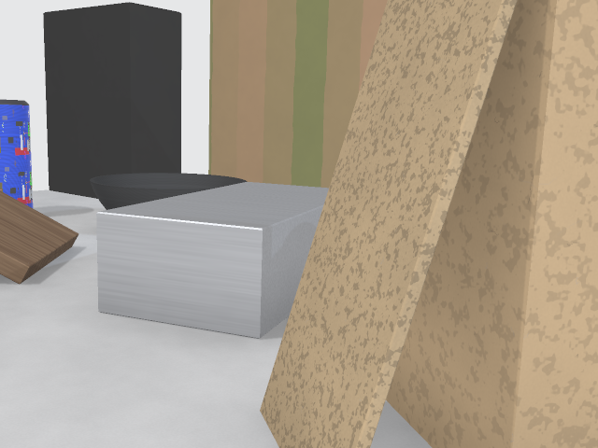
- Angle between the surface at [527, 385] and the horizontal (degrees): 90
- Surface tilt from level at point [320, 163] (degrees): 90
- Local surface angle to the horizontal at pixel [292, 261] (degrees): 90
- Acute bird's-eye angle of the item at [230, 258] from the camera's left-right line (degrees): 70
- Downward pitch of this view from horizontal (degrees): 10
